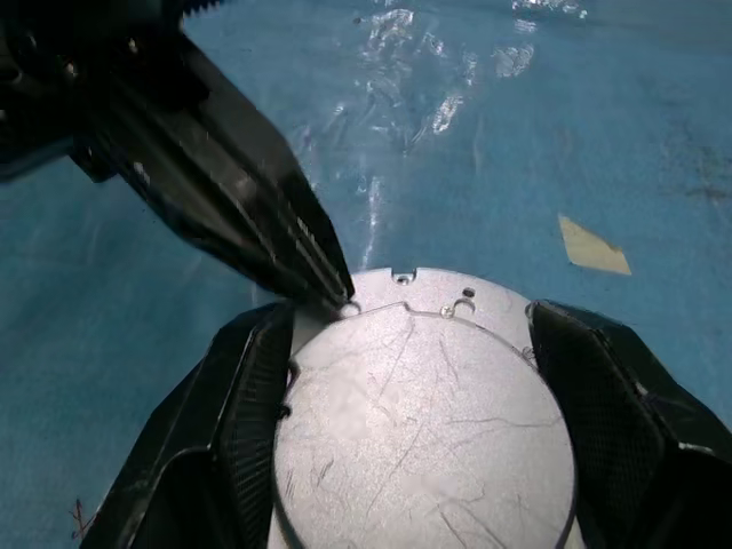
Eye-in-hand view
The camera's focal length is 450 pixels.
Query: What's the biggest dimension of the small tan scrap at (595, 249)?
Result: 2.5 cm
